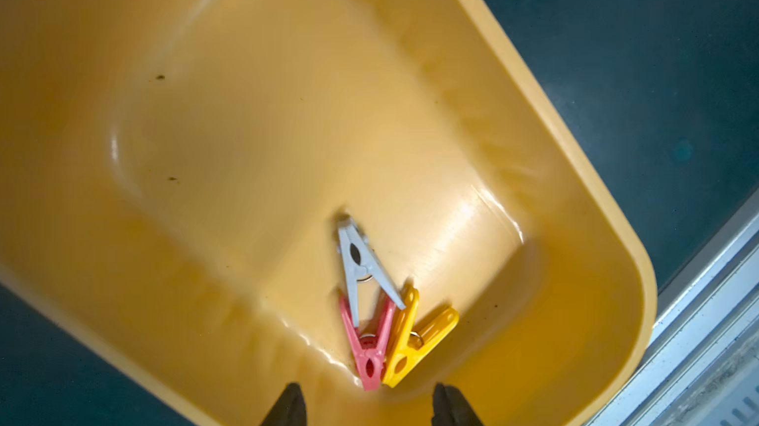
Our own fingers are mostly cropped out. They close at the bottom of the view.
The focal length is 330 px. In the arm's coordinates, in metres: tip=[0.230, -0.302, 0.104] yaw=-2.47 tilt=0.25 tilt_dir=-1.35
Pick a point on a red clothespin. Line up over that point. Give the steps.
Red clothespin: pixel (366, 346)
Spot straight below the gripper: (358, 280)
Error right in the picture ≈ 0.004 m
Error up in the picture ≈ -0.039 m
Picture right, in the arm's axes = (cos(yaw), sin(yaw)) = (cos(-2.47), sin(-2.47)) = (-0.783, -0.622)
Picture up, in the arm's axes = (-sin(yaw), cos(yaw)) = (0.622, -0.783)
Move = error right × picture right + error up × picture up = 0.004 × (-0.783, -0.622) + (-0.039) × (0.622, -0.783) = (-0.027, 0.028) m
Goal = tip + move = (0.230, -0.302) + (-0.027, 0.028) = (0.203, -0.274) m
Distance to move = √((-0.027)² + 0.028²) = 0.039 m
Lined up to begin with (within 0.02 m)? 0.039 ≥ 0.02, so no
